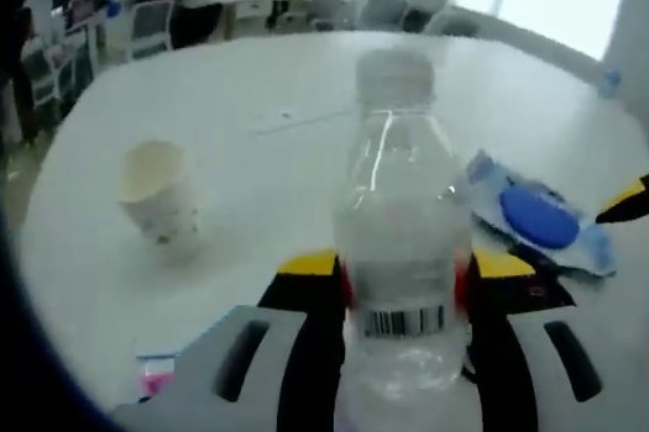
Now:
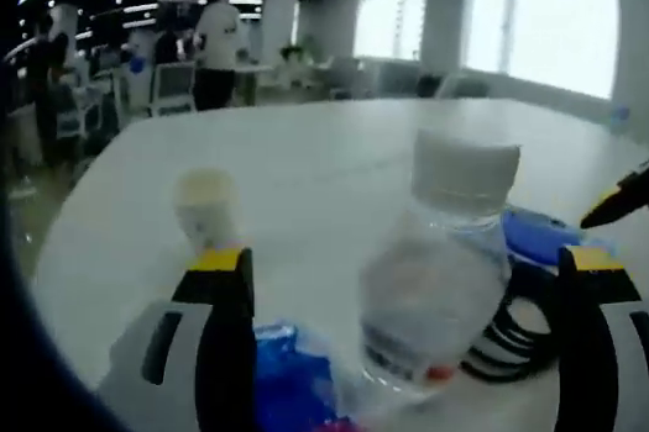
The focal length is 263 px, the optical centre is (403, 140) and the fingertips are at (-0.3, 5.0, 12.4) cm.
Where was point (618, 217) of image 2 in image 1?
[634, 218]
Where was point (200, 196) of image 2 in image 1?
[147, 183]
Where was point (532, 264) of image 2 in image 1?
[533, 248]
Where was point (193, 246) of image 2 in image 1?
[146, 239]
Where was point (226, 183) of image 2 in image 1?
[179, 159]
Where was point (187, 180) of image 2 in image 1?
[134, 162]
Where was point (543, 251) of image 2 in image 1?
[541, 231]
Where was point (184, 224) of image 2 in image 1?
[134, 219]
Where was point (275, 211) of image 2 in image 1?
[241, 174]
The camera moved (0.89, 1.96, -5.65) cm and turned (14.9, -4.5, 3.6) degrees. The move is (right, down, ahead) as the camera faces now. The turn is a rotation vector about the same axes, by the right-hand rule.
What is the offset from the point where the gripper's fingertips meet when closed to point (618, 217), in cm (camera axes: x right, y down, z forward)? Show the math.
Match in image 1: (634, 218)
Lens distortion: too large to triangulate
Depth by eye ~ 15.7 cm
Right of the camera ~ 18.0 cm
Down from the camera ~ 6.5 cm
Offset = (right, down, depth) - fingertips = (18.0, 6.5, 15.7) - (-0.3, 5.0, 12.4) = (18.3, 1.5, 3.3) cm
Between the fingers? no
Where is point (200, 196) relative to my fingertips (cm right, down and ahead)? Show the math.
Match in image 1: (147, 183)
Lens distortion: large, but it mostly cancels out here
Without the rotation = (147, 183) rotated by (-14.9, 4.5, -3.6) degrees = (170, 268)
Disparity in y = 268 - 196 = 72 px
Pixels from centre = 268 - 140 = 128 px
Depth = (focal length * move down - pixels from centre * move ahead) / disparity = (263 * 1.96 - 128 * (-5.65)) / 72 = (515.48 - (-723.2)) / 72 = 1238.68 / 72 = 17.2 cm
Right of the camera ~ -17.4 cm
Down from the camera ~ 4.9 cm
Offset = (right, down, depth) - fingertips = (-17.4, 4.9, 17.2) - (-0.3, 5.0, 12.4) = (-17.1, -0.1, 4.8) cm
Between the fingers? no
